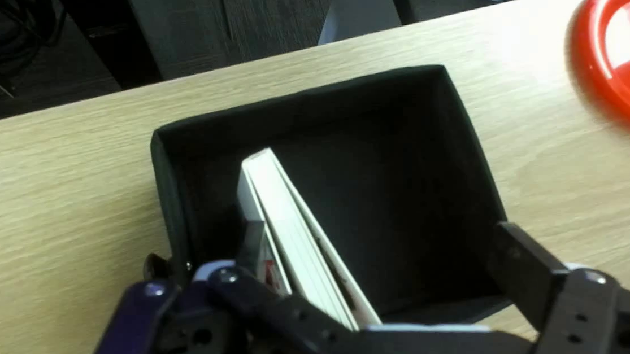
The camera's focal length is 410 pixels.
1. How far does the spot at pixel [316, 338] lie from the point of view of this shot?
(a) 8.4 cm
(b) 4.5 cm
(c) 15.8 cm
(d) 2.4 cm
(a) 8.4 cm
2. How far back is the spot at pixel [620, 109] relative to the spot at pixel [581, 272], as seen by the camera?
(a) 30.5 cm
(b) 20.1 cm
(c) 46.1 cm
(b) 20.1 cm
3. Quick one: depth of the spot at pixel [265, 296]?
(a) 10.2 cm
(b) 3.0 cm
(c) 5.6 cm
(a) 10.2 cm
